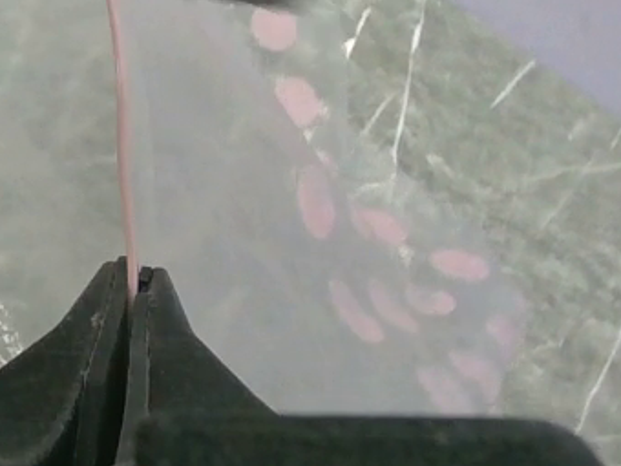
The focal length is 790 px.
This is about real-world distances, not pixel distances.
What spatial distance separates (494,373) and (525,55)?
234 mm

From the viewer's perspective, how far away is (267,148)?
1.457 feet

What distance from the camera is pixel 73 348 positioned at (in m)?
0.097

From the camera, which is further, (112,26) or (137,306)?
(112,26)

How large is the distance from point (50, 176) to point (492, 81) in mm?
313

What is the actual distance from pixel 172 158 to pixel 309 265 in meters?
0.093

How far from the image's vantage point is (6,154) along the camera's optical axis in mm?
363

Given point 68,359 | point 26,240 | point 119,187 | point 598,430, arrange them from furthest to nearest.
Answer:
1. point 598,430
2. point 119,187
3. point 26,240
4. point 68,359

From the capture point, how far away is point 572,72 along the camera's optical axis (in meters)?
0.587

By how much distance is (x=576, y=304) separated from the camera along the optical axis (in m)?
0.519

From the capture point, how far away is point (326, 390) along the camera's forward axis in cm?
41.2

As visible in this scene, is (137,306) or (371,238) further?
(371,238)

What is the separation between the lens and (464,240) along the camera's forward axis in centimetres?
49.2

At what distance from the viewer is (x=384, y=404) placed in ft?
1.395

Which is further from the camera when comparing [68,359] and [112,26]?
[112,26]

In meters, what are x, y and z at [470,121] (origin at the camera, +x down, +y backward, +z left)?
(-0.072, -0.529, -0.099)

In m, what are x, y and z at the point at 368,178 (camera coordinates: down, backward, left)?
(-0.032, -0.471, -0.031)

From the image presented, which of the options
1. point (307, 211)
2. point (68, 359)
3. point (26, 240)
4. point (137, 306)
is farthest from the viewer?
point (307, 211)

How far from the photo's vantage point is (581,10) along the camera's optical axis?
54.6cm

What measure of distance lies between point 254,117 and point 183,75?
47 mm

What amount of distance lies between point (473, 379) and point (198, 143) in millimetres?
198

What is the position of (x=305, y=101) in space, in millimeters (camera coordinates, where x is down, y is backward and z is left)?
(-77, -469, 4)

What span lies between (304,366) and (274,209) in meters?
0.084
